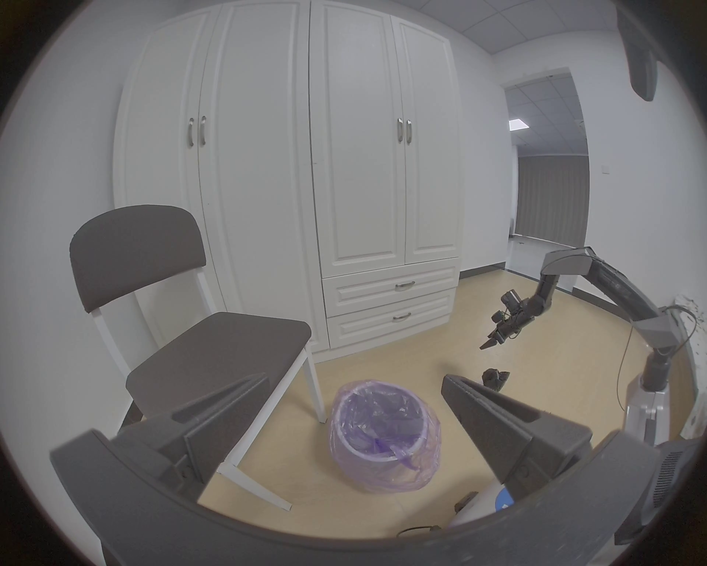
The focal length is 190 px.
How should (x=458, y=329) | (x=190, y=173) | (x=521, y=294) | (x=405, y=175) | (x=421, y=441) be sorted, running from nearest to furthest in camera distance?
(x=421, y=441)
(x=190, y=173)
(x=405, y=175)
(x=458, y=329)
(x=521, y=294)

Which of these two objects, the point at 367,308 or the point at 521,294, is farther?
the point at 521,294

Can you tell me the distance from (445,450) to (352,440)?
1.124 feet

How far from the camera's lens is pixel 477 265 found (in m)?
1.917

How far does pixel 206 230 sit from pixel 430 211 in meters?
0.939

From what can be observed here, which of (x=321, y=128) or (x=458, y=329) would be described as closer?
(x=321, y=128)

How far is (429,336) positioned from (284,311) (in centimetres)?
82.2

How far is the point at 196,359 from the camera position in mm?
330

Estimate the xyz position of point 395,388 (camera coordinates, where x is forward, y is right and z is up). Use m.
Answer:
(0.487, 0.118, -0.291)

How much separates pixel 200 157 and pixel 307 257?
1.766ft

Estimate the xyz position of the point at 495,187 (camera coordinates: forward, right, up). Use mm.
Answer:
(1640, 1557, 1056)

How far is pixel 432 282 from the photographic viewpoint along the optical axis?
97.6cm

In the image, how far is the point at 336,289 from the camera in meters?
0.800

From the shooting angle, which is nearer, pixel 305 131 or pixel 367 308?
pixel 305 131

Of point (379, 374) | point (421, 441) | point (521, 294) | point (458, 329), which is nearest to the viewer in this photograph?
point (421, 441)

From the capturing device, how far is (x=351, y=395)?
47.0 centimetres

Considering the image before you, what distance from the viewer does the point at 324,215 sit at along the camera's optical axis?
68.5cm

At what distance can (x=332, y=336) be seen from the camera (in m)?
0.882

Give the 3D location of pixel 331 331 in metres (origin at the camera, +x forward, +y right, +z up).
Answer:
(0.868, -0.101, -0.218)

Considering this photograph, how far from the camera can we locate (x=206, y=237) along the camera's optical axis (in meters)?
0.557

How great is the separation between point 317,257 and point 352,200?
0.863 feet

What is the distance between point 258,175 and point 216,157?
0.541ft

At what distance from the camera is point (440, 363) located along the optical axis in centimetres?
85.7
